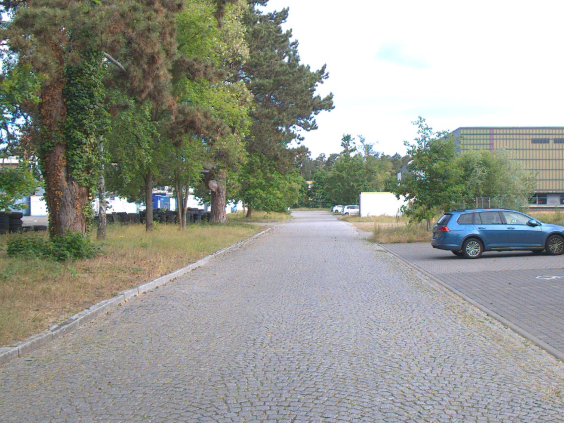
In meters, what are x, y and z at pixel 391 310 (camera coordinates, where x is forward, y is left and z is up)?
(10.53, -1.67, -1.44)

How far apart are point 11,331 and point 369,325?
4401mm

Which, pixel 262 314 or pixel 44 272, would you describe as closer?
pixel 262 314

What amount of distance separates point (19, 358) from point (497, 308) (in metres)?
7.37

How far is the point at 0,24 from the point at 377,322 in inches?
302

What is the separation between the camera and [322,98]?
45.9m

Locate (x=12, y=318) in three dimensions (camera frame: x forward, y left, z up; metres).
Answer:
(8.93, 3.37, -1.28)

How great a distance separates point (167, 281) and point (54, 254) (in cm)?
246

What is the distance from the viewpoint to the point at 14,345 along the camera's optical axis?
7.96m

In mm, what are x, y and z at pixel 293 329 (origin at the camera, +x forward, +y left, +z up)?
(8954, -147, -1443)

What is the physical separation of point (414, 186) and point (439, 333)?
23748 millimetres

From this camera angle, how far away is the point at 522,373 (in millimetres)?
6694

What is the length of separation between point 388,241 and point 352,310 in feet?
69.2

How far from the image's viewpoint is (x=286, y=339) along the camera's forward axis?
8.21 metres

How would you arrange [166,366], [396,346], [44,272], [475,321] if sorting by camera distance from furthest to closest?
[44,272]
[475,321]
[396,346]
[166,366]

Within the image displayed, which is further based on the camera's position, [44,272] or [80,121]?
[80,121]

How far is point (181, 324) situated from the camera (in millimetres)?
9428

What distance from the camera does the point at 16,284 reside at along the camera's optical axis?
11524 millimetres

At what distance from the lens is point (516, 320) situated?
10.1 meters

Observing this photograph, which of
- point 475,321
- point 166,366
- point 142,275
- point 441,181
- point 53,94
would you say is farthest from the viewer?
point 441,181

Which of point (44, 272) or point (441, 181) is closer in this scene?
point (44, 272)

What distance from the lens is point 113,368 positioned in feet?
23.1

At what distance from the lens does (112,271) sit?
1469cm
